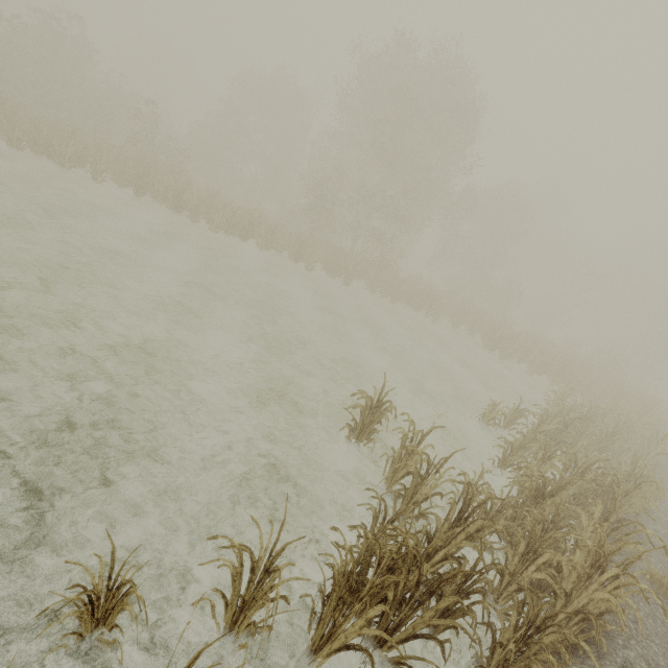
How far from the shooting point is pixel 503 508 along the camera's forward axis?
194 inches

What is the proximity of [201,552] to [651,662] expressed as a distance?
17.5ft

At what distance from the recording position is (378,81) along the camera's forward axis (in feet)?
70.0

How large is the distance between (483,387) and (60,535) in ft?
46.6

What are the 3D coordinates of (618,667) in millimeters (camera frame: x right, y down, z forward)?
(3084, 3615, 3621)

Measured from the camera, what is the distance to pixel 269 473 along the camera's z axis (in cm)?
528

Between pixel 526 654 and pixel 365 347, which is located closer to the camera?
pixel 526 654

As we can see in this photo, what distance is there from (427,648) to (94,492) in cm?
433

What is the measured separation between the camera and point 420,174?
20.3 meters

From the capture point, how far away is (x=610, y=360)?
26844 millimetres

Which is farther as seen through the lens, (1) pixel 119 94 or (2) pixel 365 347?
(1) pixel 119 94

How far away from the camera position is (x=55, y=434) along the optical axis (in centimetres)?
438

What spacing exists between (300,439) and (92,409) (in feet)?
11.0

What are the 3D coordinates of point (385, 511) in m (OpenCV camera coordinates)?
(0.62, 2.13, 4.00)

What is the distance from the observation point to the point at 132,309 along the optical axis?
7969 millimetres

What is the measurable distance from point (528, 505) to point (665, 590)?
7.50 feet

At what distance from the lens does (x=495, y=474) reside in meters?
7.69

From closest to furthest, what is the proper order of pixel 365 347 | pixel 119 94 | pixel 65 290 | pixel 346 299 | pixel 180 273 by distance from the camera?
pixel 65 290 < pixel 180 273 < pixel 365 347 < pixel 346 299 < pixel 119 94

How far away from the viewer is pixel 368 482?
6.04 metres

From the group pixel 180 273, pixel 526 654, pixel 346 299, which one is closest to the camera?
pixel 526 654

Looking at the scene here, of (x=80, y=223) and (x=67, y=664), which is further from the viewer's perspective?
(x=80, y=223)
